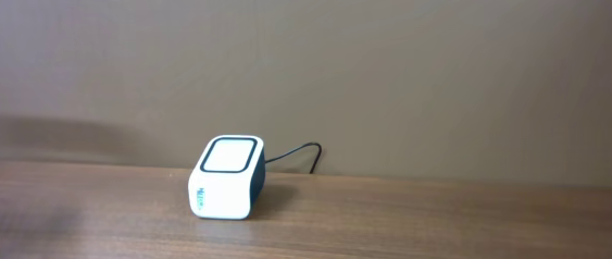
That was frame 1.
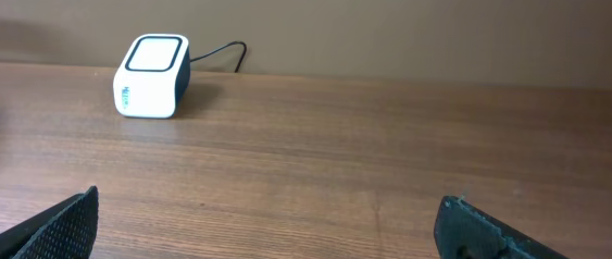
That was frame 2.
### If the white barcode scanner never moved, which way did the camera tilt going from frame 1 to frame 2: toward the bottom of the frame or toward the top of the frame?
Toward the bottom of the frame.

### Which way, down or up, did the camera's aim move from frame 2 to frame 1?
Up.

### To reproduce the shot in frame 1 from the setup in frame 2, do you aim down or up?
Up.

